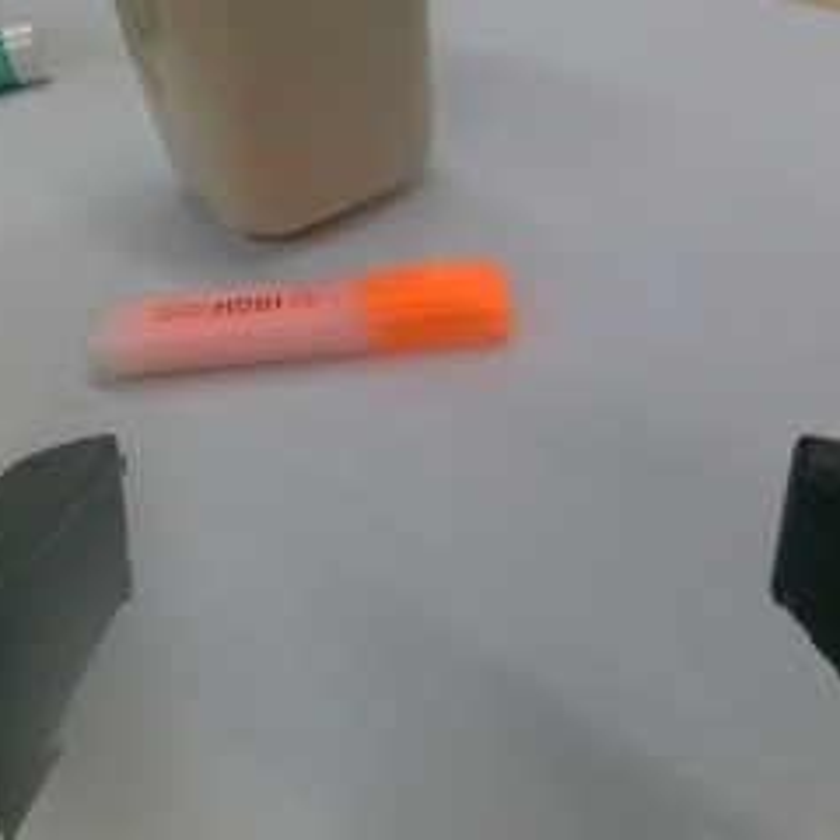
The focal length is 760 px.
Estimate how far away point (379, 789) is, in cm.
13.8
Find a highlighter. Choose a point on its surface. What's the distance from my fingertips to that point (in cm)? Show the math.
Where the fingertips would meet: pixel (440, 463), depth ≈ 11.2 cm
Highlighter: pixel (421, 306), depth ≈ 20.7 cm
Forward = object depth - fingertip depth = 20.7 - 11.2 = 9.5 cm
Right of the fingertips ≈ 0.2 cm
Down from the fingertips ≈ -3.7 cm
Straight-line distance = sqrt(forward^2 + right^2 + down^2) = sqrt(9.5^2 + 0.2^2 + (-3.7)^2) = 10.2 cm
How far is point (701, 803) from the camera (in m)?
0.131
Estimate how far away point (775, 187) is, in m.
0.247
